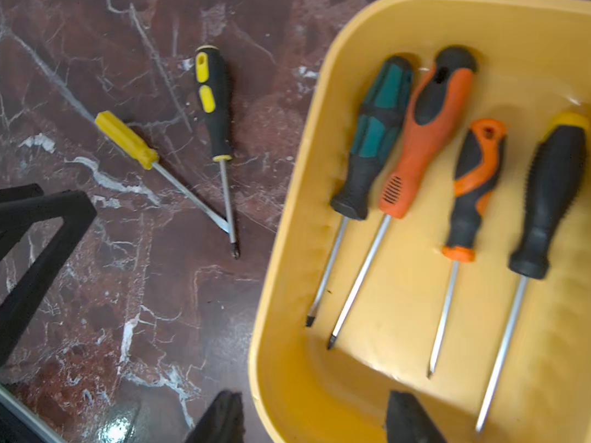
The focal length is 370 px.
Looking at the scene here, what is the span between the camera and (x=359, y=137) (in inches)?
9.06

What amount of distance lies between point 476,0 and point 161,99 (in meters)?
0.261

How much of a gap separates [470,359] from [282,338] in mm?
117

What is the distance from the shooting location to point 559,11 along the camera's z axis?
156 millimetres

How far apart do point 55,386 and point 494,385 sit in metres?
0.383

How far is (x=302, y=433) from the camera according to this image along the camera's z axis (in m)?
0.218

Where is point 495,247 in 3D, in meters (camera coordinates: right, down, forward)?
(0.124, 0.014, 0.224)

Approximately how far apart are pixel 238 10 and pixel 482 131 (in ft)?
0.701

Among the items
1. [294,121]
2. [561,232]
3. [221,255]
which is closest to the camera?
[561,232]

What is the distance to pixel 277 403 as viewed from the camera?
221 mm

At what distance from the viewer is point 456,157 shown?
0.230 metres

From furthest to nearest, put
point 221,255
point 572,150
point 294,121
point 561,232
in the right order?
point 221,255, point 294,121, point 561,232, point 572,150

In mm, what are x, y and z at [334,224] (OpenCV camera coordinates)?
(27, 1, 256)

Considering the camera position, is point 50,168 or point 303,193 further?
point 50,168

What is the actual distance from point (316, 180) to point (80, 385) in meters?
0.301

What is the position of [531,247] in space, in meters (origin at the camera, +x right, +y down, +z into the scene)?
(0.131, 0.013, 0.201)

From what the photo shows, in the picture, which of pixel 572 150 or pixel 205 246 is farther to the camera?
pixel 205 246

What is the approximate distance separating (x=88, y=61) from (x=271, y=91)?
0.673 feet

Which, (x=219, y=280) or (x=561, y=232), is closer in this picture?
(x=561, y=232)

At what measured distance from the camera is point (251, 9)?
0.962 ft

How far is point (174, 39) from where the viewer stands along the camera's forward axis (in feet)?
1.058

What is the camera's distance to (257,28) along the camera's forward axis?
11.45 inches

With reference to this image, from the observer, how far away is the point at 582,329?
17.9 cm
